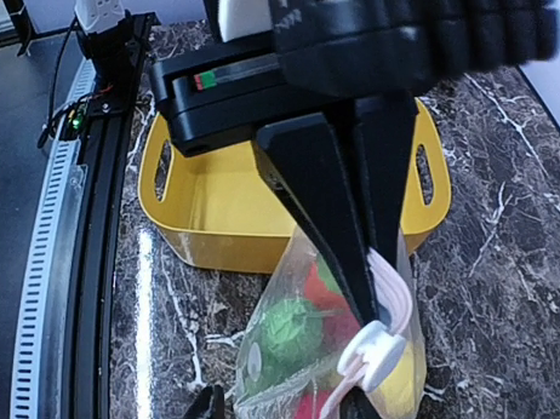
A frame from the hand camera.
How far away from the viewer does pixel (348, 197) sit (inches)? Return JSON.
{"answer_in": 4.7}

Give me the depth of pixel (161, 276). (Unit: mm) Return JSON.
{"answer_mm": 466}

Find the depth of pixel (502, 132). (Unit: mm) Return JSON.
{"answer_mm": 594}

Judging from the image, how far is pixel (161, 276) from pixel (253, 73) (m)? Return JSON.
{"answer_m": 0.395}

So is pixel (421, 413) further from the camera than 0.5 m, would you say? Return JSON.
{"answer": false}

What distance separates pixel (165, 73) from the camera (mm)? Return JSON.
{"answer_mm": 111}

